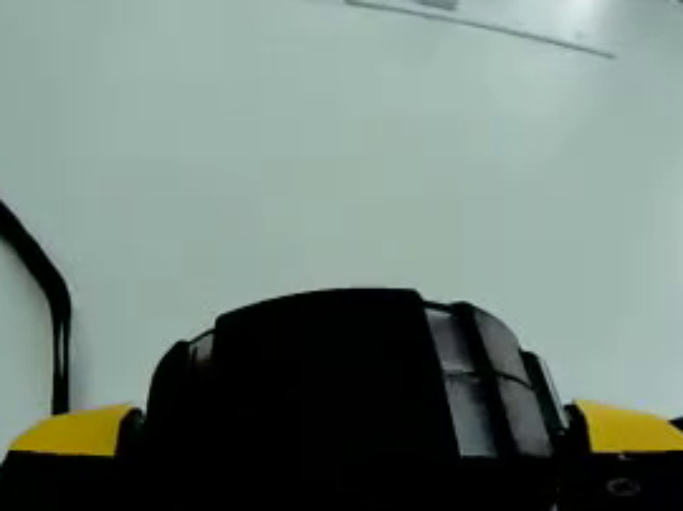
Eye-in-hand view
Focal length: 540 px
Range to the spot at [350, 249] (cm)? Format: JSON
Answer:
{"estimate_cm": 22.5}
For the log: distance between the case at [345, 423] and the spot at [398, 3] (cm)? Format: JSON
Answer:
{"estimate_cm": 47.2}
What's the depth of the case at [345, 423] in this frame (cm)? Format: JSON
Answer:
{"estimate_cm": 7.6}
For this image, determine the depth of the spot at [550, 309]. I need it in cm. Format: JSON
Answer:
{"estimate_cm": 22.0}
please estimate depth for the spot at [158, 64]
I need it in cm. Format: JSON
Answer:
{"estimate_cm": 30.2}
